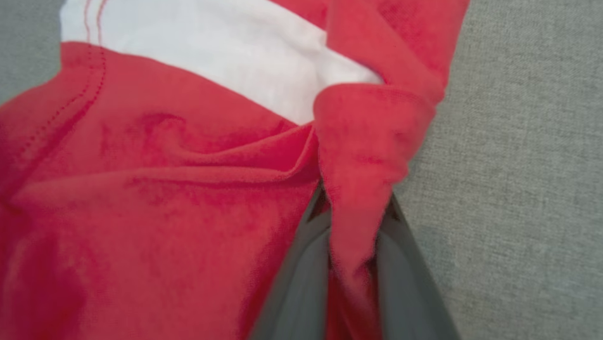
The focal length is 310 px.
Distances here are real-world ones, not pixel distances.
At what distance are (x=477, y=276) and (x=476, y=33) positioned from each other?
109 mm

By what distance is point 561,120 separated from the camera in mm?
118

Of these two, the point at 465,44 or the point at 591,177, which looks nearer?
the point at 591,177

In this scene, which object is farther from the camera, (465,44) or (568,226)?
(465,44)

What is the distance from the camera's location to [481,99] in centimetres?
12.8

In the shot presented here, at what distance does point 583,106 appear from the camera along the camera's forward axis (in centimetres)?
11.6

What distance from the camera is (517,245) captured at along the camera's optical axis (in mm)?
117

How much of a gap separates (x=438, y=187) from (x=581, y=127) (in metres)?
0.066

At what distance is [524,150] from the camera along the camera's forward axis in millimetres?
120

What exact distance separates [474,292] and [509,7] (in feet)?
0.428

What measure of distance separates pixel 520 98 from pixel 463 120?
2.7 cm

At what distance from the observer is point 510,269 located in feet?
0.383

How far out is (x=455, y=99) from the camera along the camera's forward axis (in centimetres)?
13.1

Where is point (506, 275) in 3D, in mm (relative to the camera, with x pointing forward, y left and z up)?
(117, -81, -42)

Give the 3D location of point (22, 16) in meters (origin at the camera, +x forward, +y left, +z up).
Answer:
(0.212, 0.184, 0.101)

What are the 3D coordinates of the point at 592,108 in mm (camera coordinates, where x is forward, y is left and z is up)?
(115, -124, 26)

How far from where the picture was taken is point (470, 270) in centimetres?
12.1

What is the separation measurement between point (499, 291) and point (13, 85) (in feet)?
0.939

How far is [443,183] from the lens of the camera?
12.7cm
